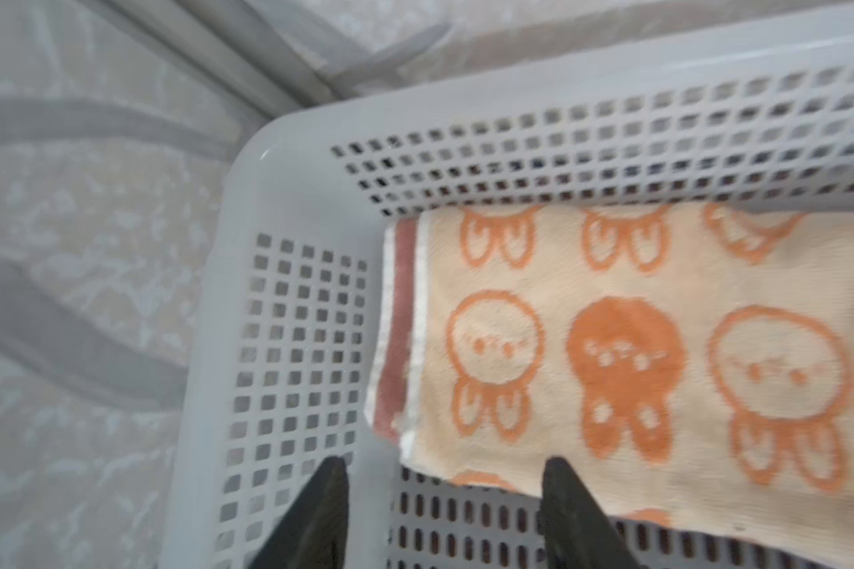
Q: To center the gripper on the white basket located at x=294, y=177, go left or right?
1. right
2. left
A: 2. left
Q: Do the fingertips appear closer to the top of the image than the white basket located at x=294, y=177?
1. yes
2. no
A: 2. no
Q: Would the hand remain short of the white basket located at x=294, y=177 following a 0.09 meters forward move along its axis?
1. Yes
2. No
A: 1. Yes
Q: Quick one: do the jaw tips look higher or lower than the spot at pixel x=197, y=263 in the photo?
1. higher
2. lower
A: 2. lower
